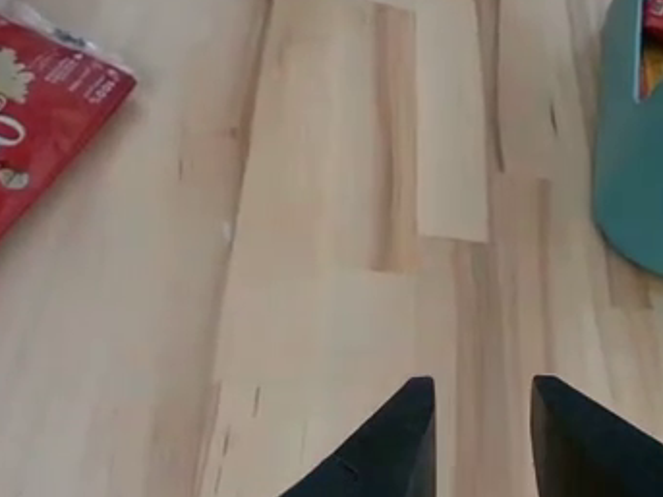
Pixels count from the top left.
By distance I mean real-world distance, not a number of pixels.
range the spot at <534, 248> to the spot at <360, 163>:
4 in
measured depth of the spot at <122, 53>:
15 in
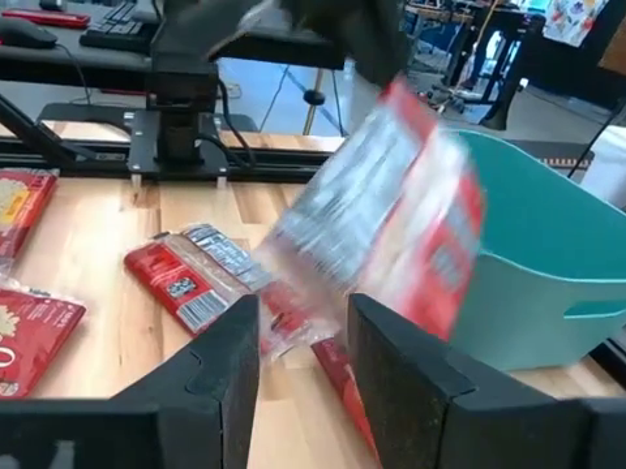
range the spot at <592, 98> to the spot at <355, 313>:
234 in
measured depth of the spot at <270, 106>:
124 in
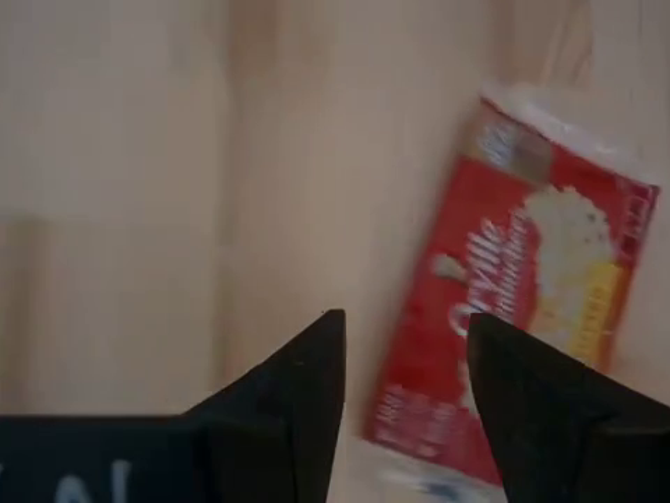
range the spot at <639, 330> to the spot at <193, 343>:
8 in
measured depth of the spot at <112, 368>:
7 in
